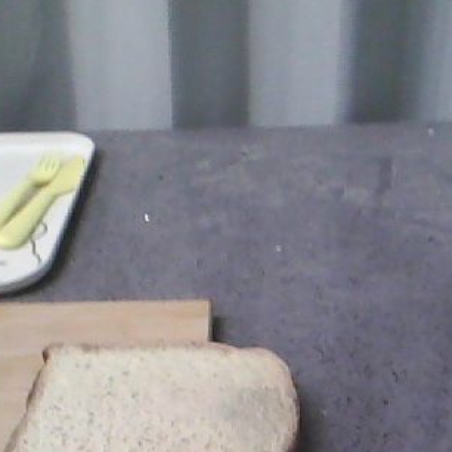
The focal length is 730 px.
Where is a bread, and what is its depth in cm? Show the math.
Position in the image: (144, 430)
Endpoints: (13, 434), (297, 425)
Span in pixels = √((297 − 13)² + (434 − 425)²) = 284 px
Physical span ≈ 13.6 cm
Distance = focal length × physical span ÷ span in pixels = 730 × 13.6 ÷ 284 = 35.0 cm
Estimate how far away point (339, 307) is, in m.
0.482
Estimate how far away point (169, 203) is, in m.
0.603
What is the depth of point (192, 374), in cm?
38.2
